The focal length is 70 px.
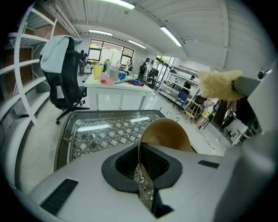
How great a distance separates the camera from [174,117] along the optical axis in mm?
1154

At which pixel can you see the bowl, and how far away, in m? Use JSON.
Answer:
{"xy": [168, 133], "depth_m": 0.135}

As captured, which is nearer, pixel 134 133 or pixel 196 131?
pixel 134 133

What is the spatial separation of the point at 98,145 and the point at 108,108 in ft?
4.241

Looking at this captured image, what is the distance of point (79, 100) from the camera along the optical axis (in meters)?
0.710

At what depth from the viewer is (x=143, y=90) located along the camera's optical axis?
589 millimetres

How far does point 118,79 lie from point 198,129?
2868 mm

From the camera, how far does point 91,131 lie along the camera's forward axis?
243 millimetres

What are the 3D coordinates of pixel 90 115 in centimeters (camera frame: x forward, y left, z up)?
(30.0, 26.0, -2.3)

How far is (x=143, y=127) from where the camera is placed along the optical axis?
1.176ft

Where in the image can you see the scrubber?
(218,85)

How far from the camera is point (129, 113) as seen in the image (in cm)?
41.3

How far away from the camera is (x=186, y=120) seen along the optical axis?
2.135 m

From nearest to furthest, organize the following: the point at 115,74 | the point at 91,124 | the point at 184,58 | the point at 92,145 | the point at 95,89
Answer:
1. the point at 92,145
2. the point at 91,124
3. the point at 95,89
4. the point at 115,74
5. the point at 184,58

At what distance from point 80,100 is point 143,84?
2.874 ft

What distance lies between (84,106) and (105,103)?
0.492 meters

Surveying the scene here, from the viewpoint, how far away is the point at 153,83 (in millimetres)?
3660

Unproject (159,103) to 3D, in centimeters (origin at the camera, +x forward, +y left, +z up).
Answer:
(269.1, -84.3, 31.4)

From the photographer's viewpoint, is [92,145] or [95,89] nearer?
[92,145]
